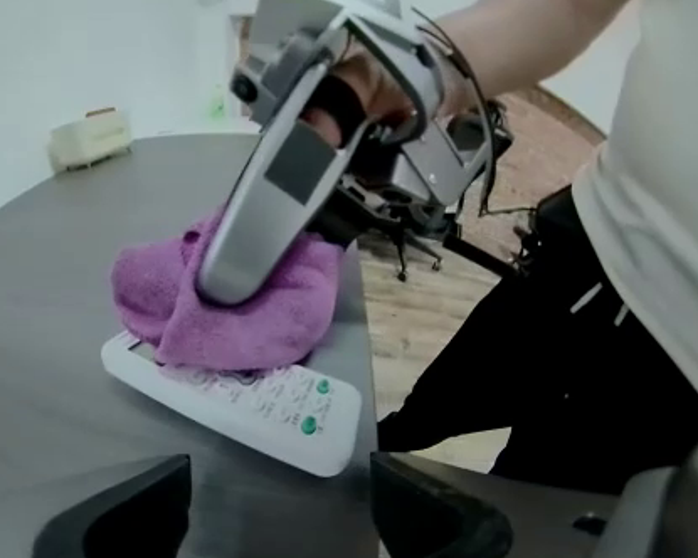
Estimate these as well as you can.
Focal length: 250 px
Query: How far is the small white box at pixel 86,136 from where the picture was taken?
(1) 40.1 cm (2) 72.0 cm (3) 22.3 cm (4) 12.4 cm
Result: 1
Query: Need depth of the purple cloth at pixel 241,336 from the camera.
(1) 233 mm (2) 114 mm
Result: 2
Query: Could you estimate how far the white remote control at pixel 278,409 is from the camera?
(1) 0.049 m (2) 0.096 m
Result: 2
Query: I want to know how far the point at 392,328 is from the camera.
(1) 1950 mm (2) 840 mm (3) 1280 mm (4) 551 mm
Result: 3
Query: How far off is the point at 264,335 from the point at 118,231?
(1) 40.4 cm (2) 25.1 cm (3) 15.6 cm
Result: 2
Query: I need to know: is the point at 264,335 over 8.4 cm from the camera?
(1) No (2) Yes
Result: 2
